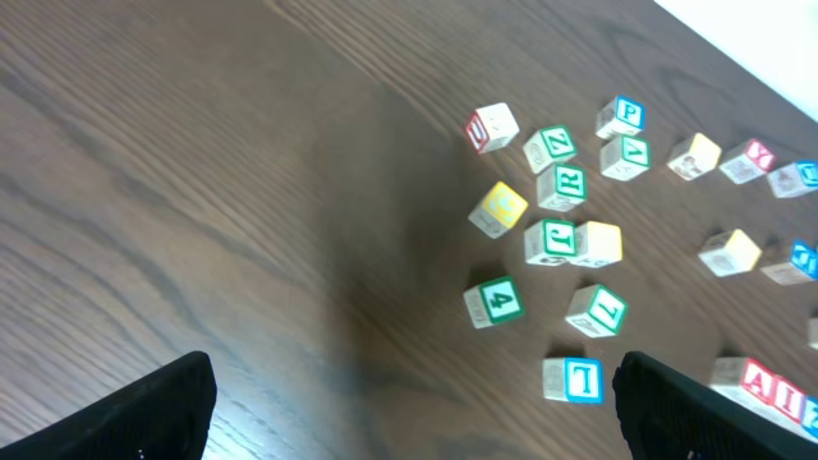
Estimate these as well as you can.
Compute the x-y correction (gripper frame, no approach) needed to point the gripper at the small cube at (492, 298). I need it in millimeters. 59 millimeters to the right, 107 millimeters down
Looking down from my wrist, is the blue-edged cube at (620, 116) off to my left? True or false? false
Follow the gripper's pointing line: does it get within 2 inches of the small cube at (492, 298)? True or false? false
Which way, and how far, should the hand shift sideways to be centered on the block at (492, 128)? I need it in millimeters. 68 millimeters to the right
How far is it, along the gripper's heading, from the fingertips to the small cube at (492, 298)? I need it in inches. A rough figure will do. 7 inches
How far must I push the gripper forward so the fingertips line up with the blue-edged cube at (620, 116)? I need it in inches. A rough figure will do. 13 inches
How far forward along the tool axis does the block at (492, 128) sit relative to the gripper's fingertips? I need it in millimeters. 282 millimeters
